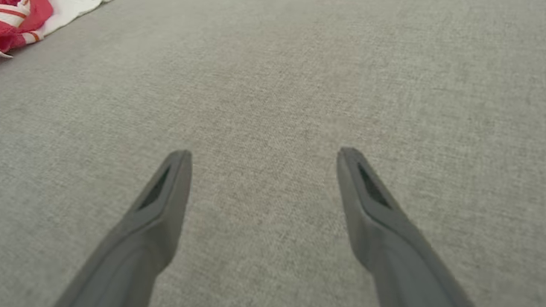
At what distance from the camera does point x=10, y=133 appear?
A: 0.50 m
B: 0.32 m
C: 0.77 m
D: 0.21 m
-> D
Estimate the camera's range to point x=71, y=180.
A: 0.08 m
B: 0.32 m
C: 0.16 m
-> C
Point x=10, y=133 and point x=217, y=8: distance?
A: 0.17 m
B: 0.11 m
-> A
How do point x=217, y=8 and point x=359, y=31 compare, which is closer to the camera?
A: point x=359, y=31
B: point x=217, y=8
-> A
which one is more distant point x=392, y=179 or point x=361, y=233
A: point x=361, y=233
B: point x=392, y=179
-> B
